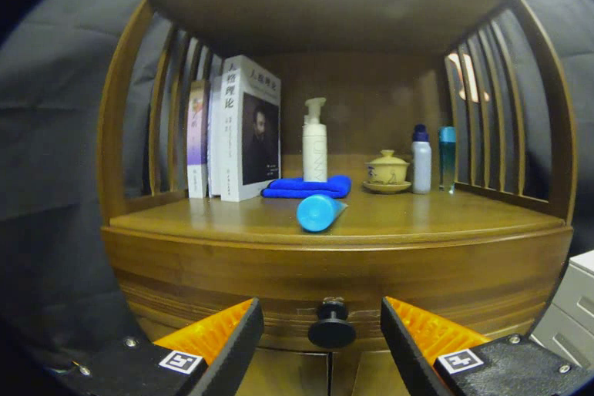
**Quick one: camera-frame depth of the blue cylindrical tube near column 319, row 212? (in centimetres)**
approximately 20.6 centimetres

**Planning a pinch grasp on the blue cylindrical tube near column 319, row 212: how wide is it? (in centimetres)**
approximately 3.3 centimetres

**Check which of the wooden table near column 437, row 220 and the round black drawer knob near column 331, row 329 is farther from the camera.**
the wooden table

